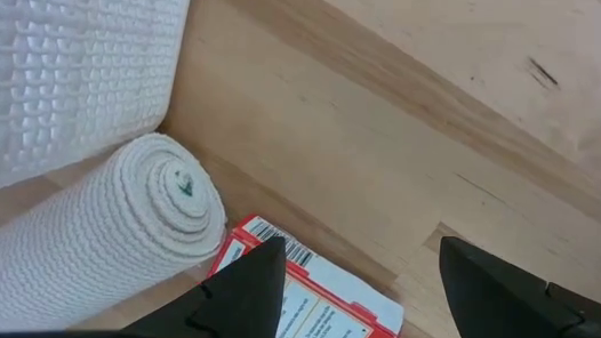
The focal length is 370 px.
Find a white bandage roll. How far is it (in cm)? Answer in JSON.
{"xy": [98, 235], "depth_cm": 12.3}
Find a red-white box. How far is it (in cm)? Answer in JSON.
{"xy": [310, 332], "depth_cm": 14.7}
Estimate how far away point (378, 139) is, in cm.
14.5
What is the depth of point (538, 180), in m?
0.137
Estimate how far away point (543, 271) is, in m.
0.145
